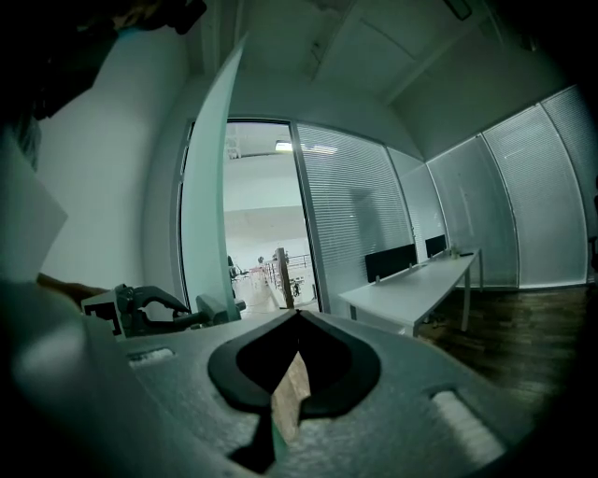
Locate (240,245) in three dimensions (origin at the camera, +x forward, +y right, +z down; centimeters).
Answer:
(277.8, -122.2, 12.7)

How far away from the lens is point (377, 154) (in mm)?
1412

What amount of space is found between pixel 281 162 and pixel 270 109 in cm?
196.4

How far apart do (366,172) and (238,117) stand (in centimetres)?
134.3

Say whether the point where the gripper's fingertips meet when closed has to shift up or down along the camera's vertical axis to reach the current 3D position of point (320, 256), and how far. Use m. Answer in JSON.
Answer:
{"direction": "down", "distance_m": 0.074}

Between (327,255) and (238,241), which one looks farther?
(238,241)

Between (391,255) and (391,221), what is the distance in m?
0.373

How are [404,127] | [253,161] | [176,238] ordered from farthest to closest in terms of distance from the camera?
[253,161] > [404,127] > [176,238]

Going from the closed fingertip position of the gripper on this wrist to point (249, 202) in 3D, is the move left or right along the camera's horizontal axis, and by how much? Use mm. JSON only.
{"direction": "left", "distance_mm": 992}

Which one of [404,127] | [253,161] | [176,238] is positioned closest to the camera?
[176,238]

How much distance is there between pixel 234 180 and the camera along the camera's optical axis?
260.6 cm

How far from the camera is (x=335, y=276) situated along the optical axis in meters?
1.033

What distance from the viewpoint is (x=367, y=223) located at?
1.207 meters

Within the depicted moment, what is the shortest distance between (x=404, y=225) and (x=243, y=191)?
9.005ft

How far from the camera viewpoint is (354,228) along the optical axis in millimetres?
1153

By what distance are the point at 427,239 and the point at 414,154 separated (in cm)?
142.7

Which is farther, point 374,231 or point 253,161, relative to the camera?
point 253,161

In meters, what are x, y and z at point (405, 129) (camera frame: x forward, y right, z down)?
(1.805, 1.944, -2.010)

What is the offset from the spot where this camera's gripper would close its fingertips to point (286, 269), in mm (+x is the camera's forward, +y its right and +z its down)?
(2740, -266, 575)

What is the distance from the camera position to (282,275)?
280.7cm

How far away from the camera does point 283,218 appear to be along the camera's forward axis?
10.089 ft

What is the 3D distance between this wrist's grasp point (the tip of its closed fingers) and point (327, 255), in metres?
0.962

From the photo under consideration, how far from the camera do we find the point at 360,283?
42.90 inches

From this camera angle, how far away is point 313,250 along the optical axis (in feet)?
3.307

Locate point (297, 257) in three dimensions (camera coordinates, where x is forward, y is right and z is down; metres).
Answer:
(3.081, -0.045, 0.404)

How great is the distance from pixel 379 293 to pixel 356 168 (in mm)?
1158
